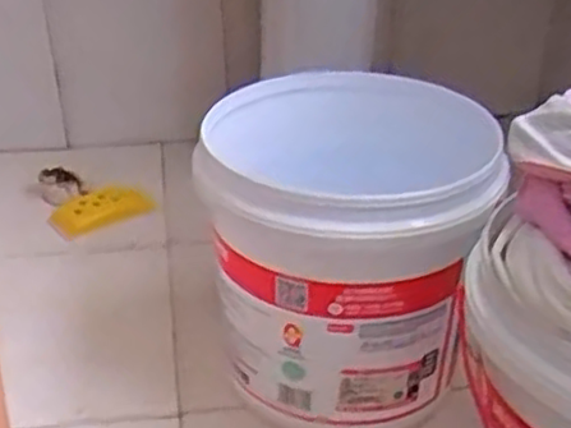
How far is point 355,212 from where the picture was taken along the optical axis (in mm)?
648

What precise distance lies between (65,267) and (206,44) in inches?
15.94

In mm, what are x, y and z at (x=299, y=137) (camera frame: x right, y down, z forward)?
(15, -80, 902)

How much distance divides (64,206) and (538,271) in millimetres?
782

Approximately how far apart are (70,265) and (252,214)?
0.45 metres

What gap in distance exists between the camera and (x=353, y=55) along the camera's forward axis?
1.10 m

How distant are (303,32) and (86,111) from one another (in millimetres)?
371

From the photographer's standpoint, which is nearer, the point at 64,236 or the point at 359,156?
the point at 359,156

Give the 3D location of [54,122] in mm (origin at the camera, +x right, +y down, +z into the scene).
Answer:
(-350, -139, 1290)

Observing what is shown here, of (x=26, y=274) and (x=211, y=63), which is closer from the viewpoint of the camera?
(x=26, y=274)

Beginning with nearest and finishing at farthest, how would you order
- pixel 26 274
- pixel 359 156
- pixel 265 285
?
pixel 265 285, pixel 359 156, pixel 26 274

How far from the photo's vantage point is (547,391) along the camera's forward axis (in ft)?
1.70

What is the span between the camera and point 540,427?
0.54 metres

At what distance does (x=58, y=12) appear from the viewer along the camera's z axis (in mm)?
1277

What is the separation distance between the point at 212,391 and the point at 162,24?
53.2cm

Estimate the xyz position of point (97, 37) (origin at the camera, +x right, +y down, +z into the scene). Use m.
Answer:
(-0.278, -0.261, 1.264)

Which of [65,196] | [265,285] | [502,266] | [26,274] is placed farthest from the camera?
[65,196]

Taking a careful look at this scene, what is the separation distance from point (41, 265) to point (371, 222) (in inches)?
21.85

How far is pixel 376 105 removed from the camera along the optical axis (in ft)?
2.82

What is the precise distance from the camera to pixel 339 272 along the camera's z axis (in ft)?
2.22

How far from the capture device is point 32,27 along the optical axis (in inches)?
48.35

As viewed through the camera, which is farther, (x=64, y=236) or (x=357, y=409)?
(x=64, y=236)

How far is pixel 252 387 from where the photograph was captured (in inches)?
31.12
